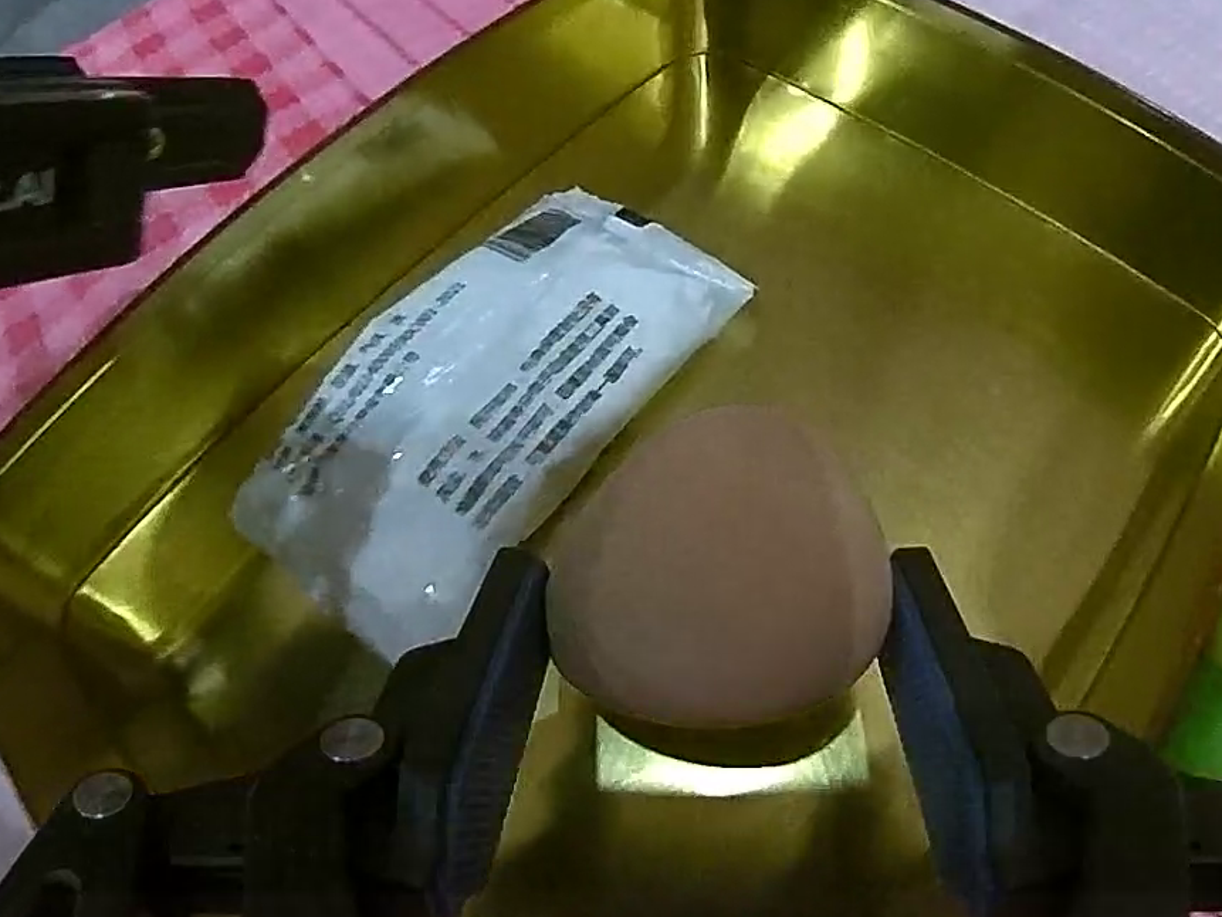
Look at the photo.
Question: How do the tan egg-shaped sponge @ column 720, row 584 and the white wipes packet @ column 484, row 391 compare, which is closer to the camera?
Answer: tan egg-shaped sponge

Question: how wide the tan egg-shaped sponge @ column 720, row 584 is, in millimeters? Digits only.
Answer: 43

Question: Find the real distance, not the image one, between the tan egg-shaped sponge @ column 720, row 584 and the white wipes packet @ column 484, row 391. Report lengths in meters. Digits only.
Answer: 0.078

